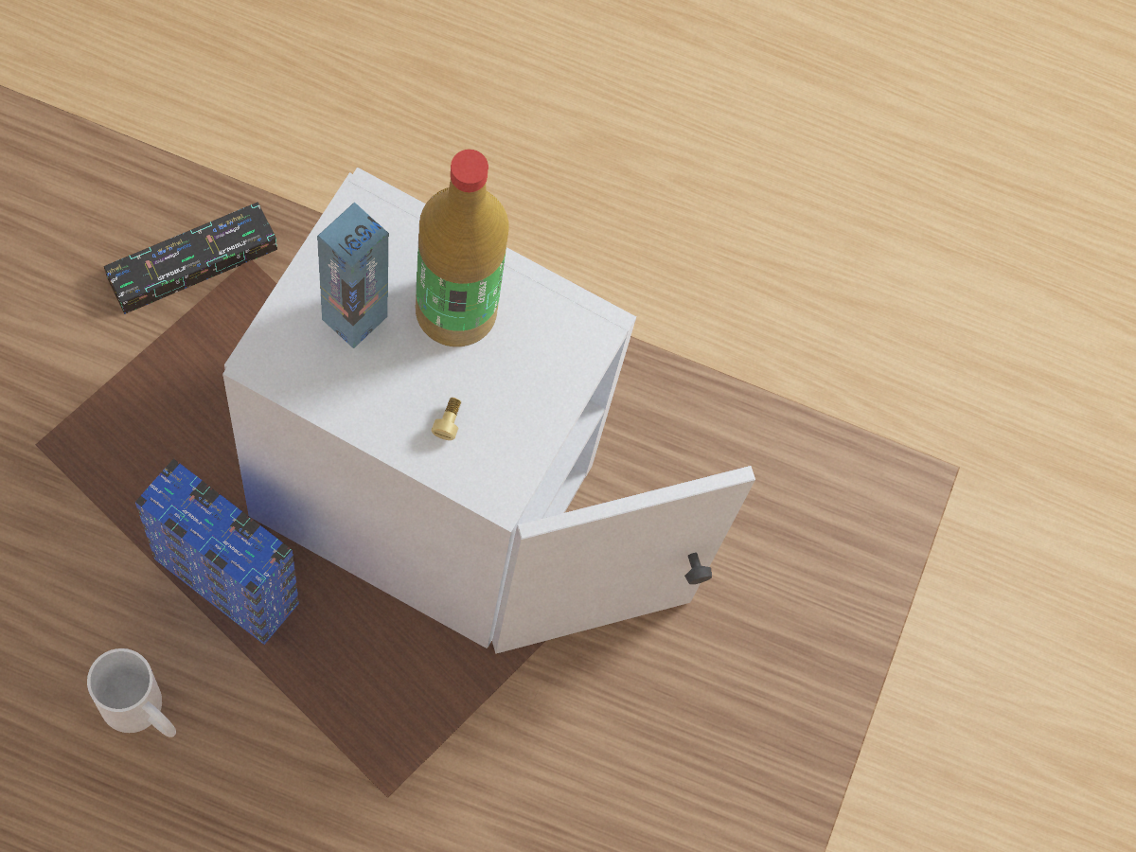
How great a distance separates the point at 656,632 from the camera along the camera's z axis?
7.987ft

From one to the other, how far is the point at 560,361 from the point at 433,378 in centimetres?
11.9

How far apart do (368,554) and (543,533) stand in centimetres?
37.3

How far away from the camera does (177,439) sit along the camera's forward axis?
8.070 feet

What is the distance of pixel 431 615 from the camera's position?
241.0cm

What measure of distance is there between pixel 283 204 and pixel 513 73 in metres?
1.05

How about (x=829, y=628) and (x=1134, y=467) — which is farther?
(x=1134, y=467)

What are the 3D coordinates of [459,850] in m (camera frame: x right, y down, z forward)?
(-0.114, 0.446, 2.340)

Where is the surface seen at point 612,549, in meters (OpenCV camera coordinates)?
(0.043, 0.118, 2.121)

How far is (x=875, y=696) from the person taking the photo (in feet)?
7.98

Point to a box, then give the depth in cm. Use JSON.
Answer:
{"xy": [219, 551], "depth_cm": 220.4}

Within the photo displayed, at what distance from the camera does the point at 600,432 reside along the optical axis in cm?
236.0

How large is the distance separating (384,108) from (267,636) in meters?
1.33

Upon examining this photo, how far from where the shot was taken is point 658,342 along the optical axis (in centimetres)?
340.7

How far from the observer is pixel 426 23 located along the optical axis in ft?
11.66

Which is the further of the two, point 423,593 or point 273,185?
point 273,185

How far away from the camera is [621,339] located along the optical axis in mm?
2061

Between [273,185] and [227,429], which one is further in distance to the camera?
[273,185]
